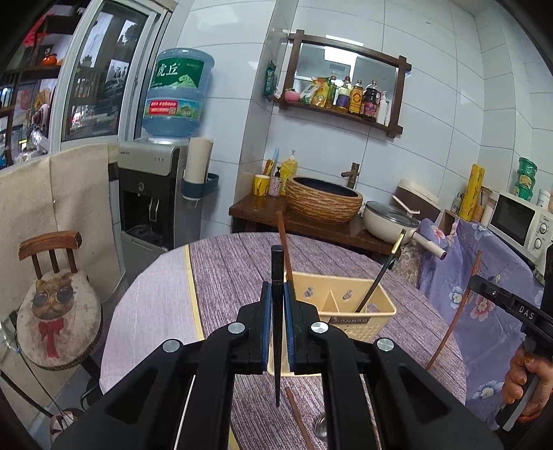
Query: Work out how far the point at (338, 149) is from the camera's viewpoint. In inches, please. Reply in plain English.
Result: In this image, the depth of the point at (338, 149) is roughly 44.6 inches.
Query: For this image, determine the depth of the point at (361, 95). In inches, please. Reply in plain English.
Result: The point at (361, 95) sits 36.0 inches from the camera.
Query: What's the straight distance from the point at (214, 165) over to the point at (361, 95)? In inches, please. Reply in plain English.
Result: Measured in 3D, the distance from the point at (214, 165) to the point at (361, 95) is 34.3 inches.
